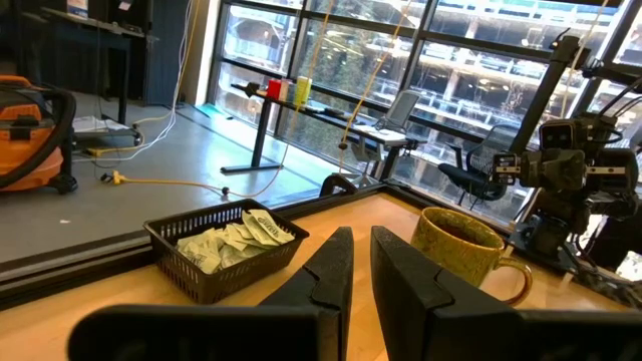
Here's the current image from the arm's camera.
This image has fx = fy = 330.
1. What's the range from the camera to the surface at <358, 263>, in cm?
47.5cm
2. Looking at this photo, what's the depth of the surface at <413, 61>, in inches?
135.1in
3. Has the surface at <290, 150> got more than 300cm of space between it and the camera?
Yes
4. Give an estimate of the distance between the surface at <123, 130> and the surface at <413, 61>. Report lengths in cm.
292.7cm
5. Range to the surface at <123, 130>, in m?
2.912m
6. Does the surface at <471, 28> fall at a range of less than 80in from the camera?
No
